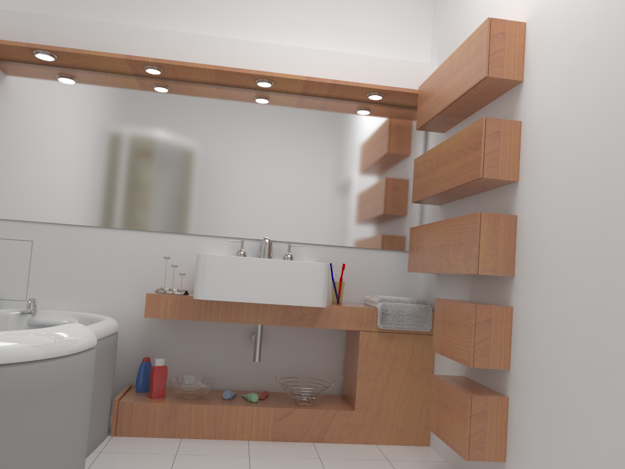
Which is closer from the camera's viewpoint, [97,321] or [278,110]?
[97,321]

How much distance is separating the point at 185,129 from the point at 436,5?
1.72 meters

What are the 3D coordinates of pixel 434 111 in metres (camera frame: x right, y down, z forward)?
(0.62, -0.62, 2.73)

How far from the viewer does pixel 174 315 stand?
273 centimetres

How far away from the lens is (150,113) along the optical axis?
3124mm

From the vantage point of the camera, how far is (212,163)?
3152 mm

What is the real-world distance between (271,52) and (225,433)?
6.87 ft

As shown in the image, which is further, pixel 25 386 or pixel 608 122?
pixel 608 122

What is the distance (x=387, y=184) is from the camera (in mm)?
3287

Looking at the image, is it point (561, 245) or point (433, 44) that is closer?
point (561, 245)

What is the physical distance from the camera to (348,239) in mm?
3233

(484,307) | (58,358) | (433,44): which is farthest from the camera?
(433,44)

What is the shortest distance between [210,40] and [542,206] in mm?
2047

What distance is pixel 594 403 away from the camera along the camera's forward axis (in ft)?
5.27

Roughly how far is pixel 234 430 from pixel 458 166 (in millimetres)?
1692

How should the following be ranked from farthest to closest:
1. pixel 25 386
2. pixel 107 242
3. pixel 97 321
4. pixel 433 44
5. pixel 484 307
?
1. pixel 433 44
2. pixel 107 242
3. pixel 97 321
4. pixel 484 307
5. pixel 25 386

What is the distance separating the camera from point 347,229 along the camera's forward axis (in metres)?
3.24

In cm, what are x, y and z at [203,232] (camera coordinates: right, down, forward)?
(-63, -1, 312)

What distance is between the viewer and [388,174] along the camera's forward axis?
329 centimetres

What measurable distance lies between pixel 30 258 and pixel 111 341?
0.83 metres

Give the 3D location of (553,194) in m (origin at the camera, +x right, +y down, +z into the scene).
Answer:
(0.85, -0.14, 1.91)

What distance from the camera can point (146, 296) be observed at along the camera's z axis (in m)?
2.72

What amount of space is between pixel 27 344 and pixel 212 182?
1804 millimetres
